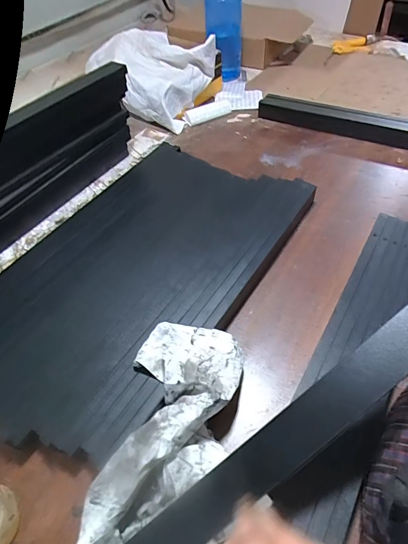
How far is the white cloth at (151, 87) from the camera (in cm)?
93.1
